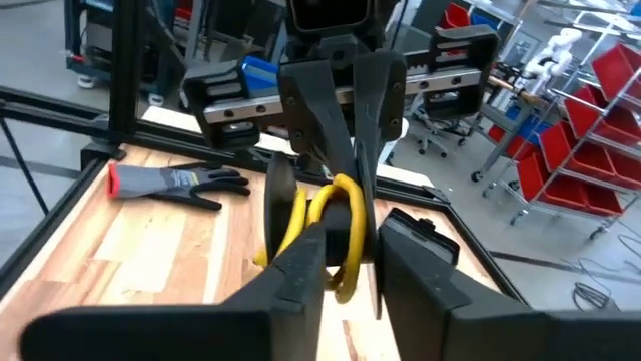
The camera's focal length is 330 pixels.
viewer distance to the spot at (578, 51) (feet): 9.1
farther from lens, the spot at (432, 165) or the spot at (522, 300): spot at (432, 165)
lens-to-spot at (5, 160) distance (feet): 4.7
